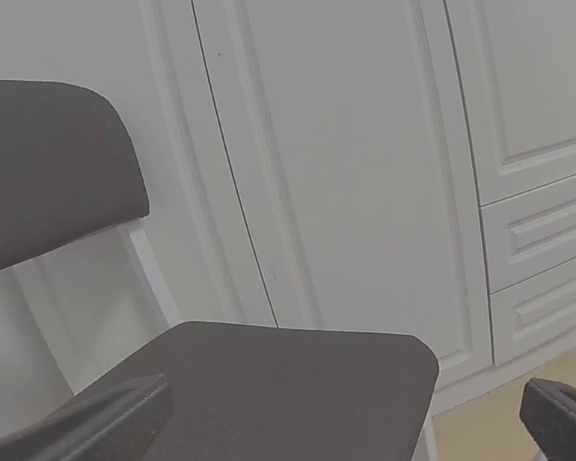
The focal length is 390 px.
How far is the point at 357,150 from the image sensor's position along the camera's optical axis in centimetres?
59.3

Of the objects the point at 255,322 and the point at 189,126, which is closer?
the point at 189,126

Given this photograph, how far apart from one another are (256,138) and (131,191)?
0.195 metres

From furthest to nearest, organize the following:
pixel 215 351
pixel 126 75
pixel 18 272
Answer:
pixel 18 272, pixel 126 75, pixel 215 351

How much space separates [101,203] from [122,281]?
17.7cm

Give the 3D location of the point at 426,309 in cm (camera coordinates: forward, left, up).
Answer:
(68.4, -25.2, -14.9)

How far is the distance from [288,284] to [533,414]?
562 millimetres

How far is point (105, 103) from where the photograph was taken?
49.4 cm

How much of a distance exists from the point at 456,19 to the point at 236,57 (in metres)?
0.370

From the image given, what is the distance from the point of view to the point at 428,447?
0.380m

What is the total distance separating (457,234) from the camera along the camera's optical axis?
0.651 m

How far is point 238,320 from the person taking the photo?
0.641m

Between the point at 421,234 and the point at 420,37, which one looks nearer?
the point at 420,37

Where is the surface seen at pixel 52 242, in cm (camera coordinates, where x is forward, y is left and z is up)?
(41.9, 27.1, -1.8)

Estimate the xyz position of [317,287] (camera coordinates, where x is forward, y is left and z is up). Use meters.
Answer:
(0.646, -0.048, -0.095)

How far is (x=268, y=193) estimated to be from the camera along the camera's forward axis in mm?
595

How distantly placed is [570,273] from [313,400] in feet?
2.315

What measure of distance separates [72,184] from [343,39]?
429 millimetres

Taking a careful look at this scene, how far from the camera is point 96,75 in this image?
52.1 centimetres

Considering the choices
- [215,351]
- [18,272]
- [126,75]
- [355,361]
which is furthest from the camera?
[18,272]

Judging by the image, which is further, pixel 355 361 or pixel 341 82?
pixel 341 82

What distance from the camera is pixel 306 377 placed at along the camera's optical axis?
13.97 inches

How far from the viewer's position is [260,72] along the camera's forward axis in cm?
54.7
